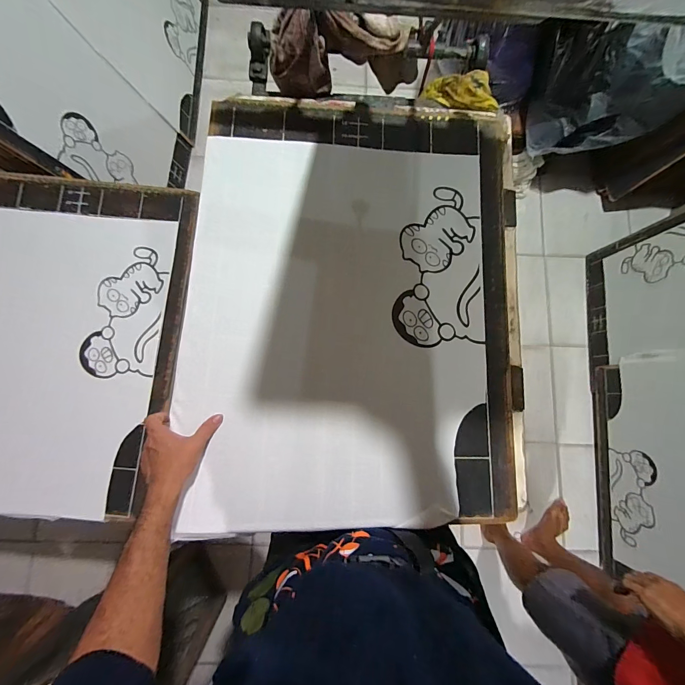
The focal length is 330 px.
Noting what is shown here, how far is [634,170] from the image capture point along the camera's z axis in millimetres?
1342

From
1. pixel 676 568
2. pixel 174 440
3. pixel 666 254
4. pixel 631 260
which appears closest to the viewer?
pixel 174 440

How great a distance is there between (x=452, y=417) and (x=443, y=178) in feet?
1.530

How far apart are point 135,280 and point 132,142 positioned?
0.732 m

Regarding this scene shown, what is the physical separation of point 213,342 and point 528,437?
1.356 metres

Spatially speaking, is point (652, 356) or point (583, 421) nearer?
point (652, 356)

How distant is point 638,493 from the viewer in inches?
45.51

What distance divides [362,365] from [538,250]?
129.1 centimetres

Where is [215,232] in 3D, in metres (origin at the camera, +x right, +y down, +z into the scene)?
(-0.234, -0.203, 0.609)

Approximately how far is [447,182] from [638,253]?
105.0 cm

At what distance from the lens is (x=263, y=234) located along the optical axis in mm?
623

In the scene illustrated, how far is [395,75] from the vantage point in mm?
785

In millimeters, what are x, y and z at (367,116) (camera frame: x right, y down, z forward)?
(51, -463, 681)

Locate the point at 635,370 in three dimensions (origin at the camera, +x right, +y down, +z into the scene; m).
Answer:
(1.057, 0.100, 1.198)

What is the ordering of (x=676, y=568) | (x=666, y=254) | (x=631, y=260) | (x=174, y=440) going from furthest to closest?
(x=631, y=260) → (x=666, y=254) → (x=676, y=568) → (x=174, y=440)

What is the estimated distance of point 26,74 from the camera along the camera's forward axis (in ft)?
2.864

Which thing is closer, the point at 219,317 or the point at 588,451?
the point at 219,317

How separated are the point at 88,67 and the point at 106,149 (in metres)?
0.231

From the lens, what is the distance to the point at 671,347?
1081mm

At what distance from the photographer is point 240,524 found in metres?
0.516

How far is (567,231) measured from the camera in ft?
4.780

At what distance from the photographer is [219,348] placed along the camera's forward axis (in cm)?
57.3
